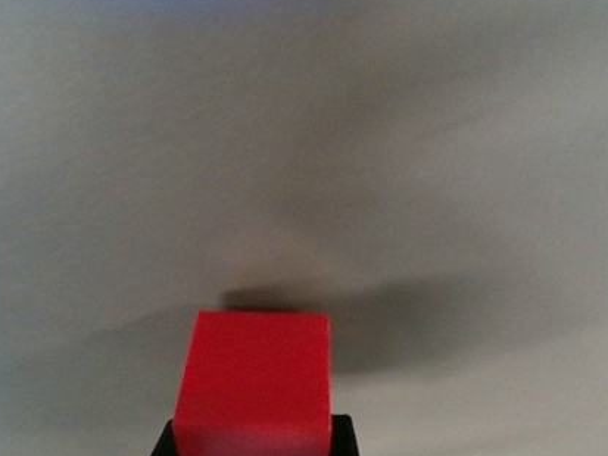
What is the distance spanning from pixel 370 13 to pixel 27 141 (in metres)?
0.084

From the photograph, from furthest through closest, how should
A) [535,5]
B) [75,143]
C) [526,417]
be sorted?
[526,417], [75,143], [535,5]

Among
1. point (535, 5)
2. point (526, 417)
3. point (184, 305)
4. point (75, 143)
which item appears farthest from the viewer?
point (526, 417)

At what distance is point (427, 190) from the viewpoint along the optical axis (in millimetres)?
140

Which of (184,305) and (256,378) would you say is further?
(184,305)

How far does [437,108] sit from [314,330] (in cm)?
6.5

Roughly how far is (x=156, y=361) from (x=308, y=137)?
3.70 inches

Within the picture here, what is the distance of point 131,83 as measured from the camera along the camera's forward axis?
0.124 m

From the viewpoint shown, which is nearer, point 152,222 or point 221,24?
point 221,24

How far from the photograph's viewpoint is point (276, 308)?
0.168 meters

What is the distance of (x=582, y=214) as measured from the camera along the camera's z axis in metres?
0.144

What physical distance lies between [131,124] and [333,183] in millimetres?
49

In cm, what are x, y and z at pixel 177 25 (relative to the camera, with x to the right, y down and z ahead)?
(-2.6, -4.1, 11.6)

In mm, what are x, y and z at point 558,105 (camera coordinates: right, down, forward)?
(56, -27, 126)

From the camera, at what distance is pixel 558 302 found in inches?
6.41

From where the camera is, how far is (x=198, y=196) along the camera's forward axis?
14.2 centimetres

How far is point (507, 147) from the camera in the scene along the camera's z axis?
0.132 m

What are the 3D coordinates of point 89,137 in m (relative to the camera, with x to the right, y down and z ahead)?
(-0.050, -0.021, 0.133)

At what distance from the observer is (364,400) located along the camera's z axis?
0.193 m

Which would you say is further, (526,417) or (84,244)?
(526,417)

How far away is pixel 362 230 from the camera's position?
5.85 inches

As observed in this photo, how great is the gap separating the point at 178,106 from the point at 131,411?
0.121 meters

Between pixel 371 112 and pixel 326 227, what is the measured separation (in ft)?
0.113
